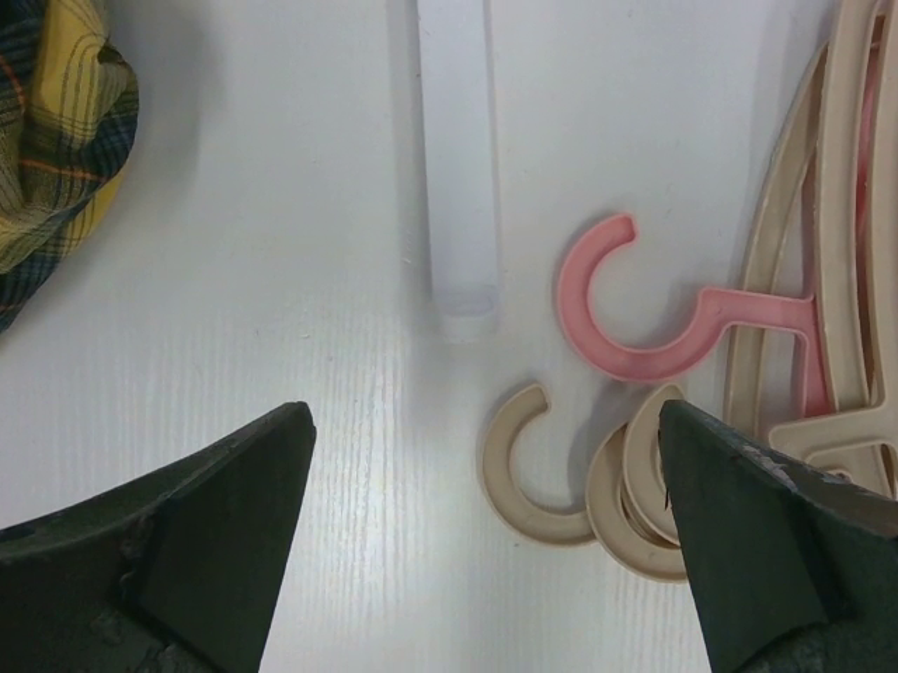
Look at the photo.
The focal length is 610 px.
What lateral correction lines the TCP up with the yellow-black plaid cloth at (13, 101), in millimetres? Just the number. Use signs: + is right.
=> -152
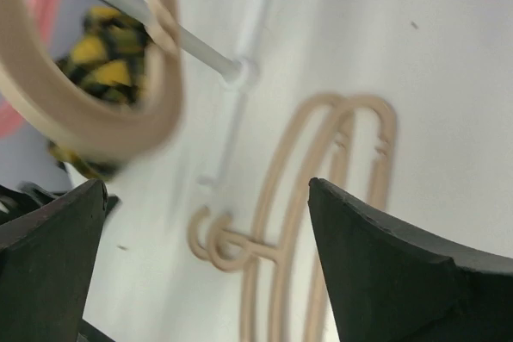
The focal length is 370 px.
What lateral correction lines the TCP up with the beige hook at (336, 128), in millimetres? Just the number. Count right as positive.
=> +160
